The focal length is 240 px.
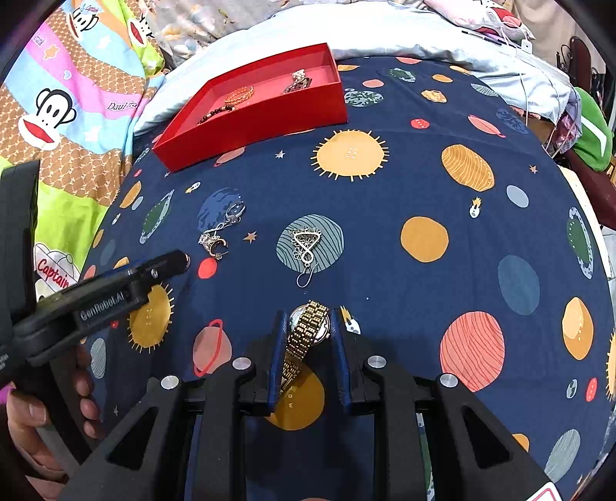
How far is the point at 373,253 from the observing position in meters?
0.153

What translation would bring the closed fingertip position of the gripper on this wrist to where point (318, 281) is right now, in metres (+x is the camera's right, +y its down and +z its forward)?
(0.005, -0.022, 0.025)

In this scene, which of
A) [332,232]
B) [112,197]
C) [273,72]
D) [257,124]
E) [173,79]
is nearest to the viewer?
[332,232]

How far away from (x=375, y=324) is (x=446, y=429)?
0.087m

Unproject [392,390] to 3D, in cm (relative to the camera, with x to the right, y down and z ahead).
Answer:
(2.6, 4.1, 6.4)

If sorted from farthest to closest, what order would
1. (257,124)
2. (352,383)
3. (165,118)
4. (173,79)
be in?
(173,79) > (165,118) > (257,124) > (352,383)

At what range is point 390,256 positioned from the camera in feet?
0.489

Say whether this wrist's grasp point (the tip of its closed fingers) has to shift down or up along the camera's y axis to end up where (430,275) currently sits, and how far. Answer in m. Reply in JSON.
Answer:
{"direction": "up", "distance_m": 0.027}

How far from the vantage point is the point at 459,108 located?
0.202m

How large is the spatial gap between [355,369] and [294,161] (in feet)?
0.625

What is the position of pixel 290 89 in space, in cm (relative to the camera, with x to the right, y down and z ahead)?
(-2.6, -23.8, 27.2)

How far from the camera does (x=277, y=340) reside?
0.307 feet

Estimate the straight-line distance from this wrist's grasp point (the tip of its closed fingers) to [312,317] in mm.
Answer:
11

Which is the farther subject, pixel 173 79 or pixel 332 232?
pixel 173 79

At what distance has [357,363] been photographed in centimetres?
8.1

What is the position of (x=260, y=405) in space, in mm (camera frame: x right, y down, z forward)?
(-16, 46, 65)

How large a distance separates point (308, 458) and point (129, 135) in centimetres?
67.1

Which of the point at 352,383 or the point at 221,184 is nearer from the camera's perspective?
the point at 352,383

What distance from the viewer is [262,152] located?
0.231 m

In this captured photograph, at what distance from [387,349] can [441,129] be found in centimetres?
21.5

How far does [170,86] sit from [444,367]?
33.23 inches

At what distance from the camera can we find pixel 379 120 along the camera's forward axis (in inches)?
8.39

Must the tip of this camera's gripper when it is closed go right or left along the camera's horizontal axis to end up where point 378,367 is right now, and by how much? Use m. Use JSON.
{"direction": "right", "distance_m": 0.023}

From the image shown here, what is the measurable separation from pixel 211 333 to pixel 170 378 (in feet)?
0.315

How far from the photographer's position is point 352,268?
0.499 feet

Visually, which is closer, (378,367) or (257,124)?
(378,367)

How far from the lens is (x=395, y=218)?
0.160 m
